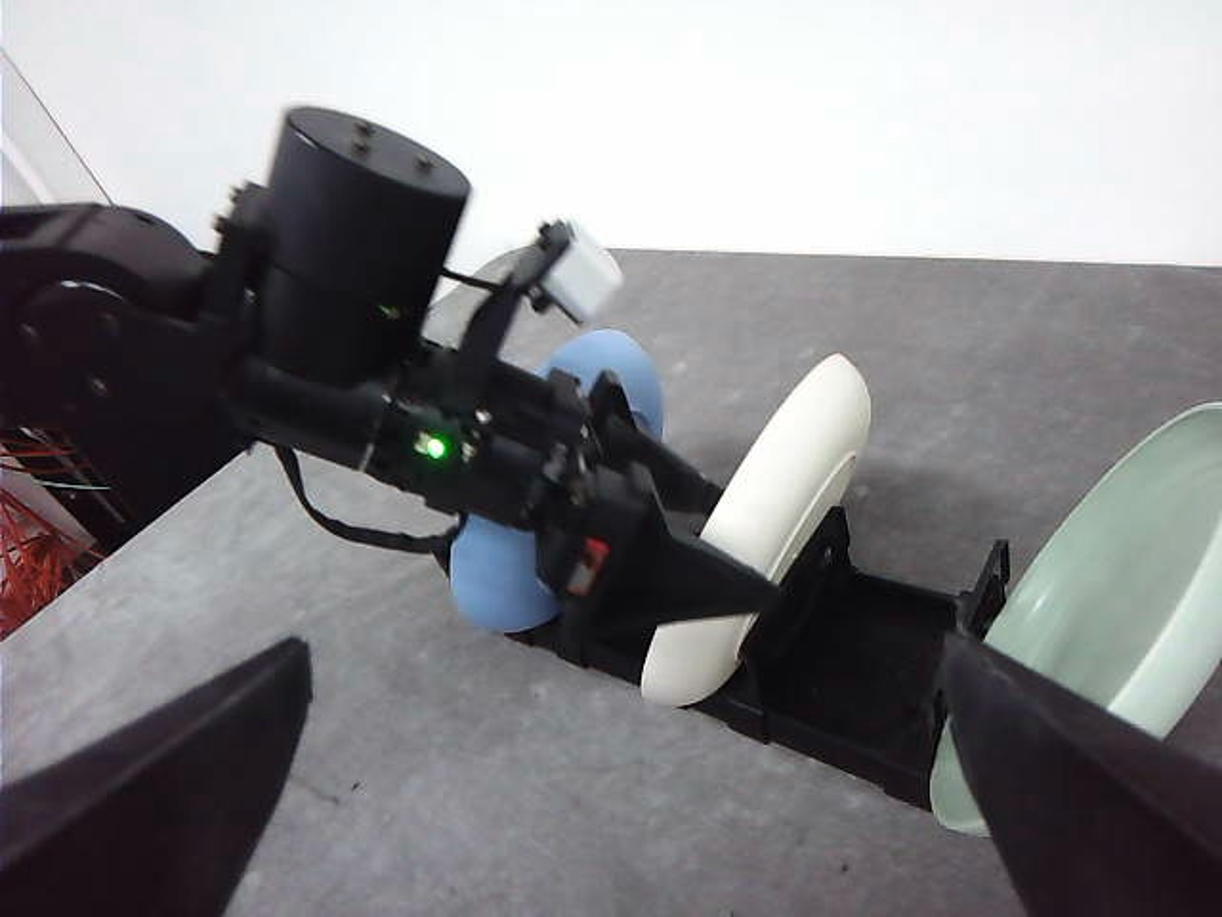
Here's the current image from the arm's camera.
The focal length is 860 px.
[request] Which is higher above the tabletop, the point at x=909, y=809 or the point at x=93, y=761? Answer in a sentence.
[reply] The one that's higher is the point at x=93, y=761.
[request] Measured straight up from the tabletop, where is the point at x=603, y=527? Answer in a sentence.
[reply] The point at x=603, y=527 is 7.9 inches above the tabletop.
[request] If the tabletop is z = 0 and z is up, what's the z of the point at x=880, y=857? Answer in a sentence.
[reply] Relative to the tabletop, the height of the point at x=880, y=857 is 0.0 inches.
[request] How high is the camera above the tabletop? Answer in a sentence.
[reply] The lens's height over the tabletop is 16.0 inches.
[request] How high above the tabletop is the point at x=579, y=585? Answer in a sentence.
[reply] Measured up from the tabletop, the point at x=579, y=585 is at 7.1 inches.
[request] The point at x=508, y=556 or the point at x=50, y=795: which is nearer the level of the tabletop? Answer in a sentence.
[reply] The one that's lower is the point at x=508, y=556.
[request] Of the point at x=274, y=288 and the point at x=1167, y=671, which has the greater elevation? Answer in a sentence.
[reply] Of the point at x=274, y=288 and the point at x=1167, y=671, the point at x=274, y=288 is higher.
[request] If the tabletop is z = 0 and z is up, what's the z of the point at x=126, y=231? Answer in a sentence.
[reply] Measured up from the tabletop, the point at x=126, y=231 is at 13.7 inches.
